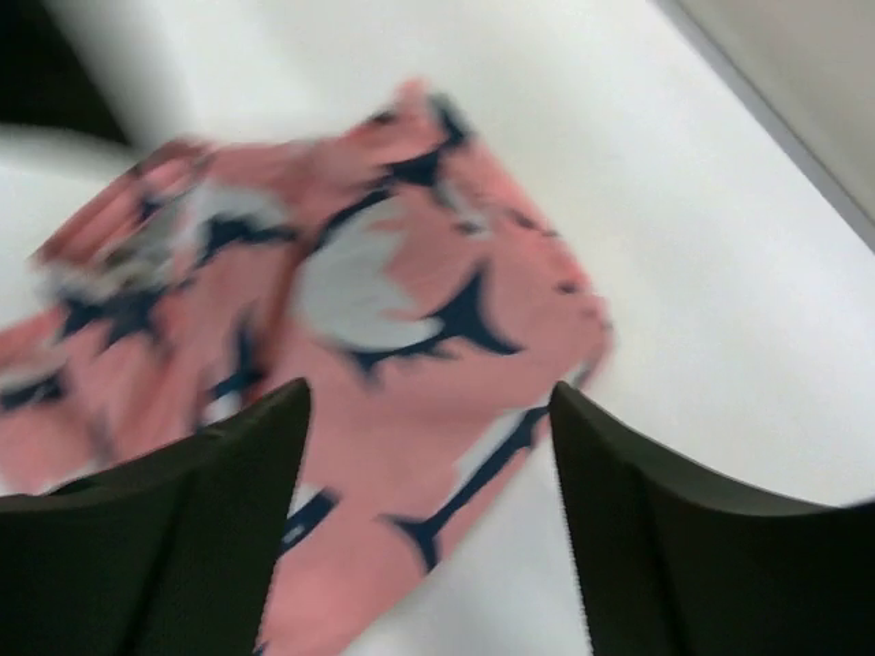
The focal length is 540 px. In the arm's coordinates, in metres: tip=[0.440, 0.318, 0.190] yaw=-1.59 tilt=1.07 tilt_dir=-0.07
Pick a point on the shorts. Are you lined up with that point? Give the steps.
Shorts: at (356, 315)
Going straight down, the gripper lands at: (413, 408)
Gap right in the image ≈ -0.030 m
Gap up in the image ≈ 0.045 m
Image right, in the arm's axes = (cos(yaw), sin(yaw)) = (cos(-1.59), sin(-1.59)) = (-0.019, -1.000)
Image up, in the arm's axes = (-sin(yaw), cos(yaw)) = (1.000, -0.019)
Move = gap right * image right + gap up * image up = -0.030 * (-0.019, -1.000) + 0.045 * (1.000, -0.019) = (0.046, 0.029) m
Goal = tip + move = (0.440, 0.318) + (0.046, 0.029) = (0.486, 0.347) m
Distance to move = sqrt(0.046^2 + 0.029^2) = 0.054 m
Lined up (within 0.02 m)? 0.054 >= 0.02, so no
